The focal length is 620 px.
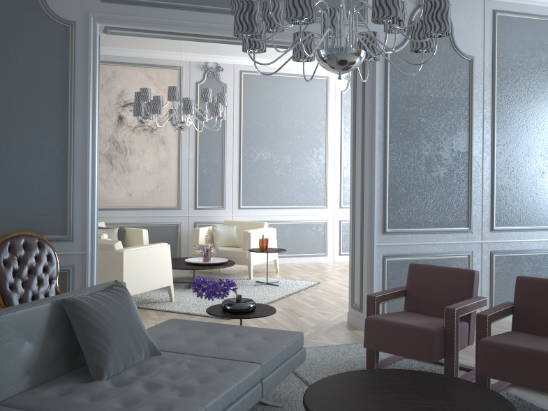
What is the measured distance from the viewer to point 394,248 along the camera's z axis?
4.85m

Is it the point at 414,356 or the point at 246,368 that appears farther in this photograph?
the point at 414,356

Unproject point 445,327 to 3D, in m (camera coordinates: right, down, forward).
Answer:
(0.95, 0.68, 3.47)

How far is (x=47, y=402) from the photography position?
2219 millimetres

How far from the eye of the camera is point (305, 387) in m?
3.49

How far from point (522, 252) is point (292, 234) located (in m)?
3.72

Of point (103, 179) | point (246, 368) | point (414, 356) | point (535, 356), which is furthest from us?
point (103, 179)

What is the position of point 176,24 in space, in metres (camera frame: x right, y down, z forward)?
(-0.68, -1.26, 4.23)

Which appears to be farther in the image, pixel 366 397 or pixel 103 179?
pixel 103 179

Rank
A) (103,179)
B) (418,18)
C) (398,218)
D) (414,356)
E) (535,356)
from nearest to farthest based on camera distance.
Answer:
(418,18) → (535,356) → (414,356) → (398,218) → (103,179)

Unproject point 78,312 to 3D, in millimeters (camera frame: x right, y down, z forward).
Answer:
(-781, 426, 2496)

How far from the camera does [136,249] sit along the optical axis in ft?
17.6

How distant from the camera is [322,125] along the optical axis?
855 cm

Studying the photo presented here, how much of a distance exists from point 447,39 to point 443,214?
141 cm

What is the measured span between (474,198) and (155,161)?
166 inches

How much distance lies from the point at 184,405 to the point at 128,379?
38 centimetres

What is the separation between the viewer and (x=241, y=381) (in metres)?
2.51

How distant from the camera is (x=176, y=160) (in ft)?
26.0

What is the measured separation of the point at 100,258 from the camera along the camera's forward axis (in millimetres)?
5269

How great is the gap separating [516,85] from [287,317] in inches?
108

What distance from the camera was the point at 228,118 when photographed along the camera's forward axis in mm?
8108

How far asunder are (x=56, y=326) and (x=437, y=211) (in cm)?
331

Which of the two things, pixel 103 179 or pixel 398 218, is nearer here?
pixel 398 218
